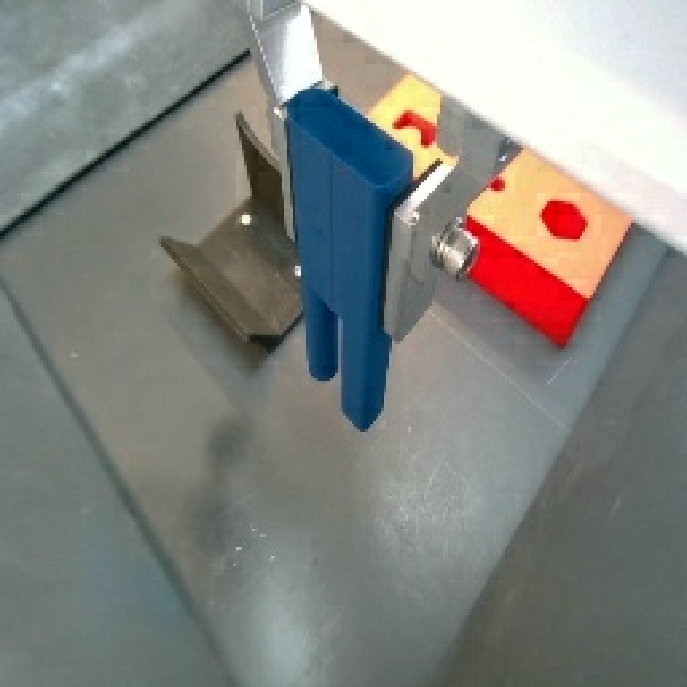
pixel (x=30, y=368) distance from lens ... 13.4 inches.
shallower of pixel (x=398, y=189) and pixel (x=49, y=291) ... Pixel (x=398, y=189).
pixel (x=519, y=591) camera range ... 9.5 inches.
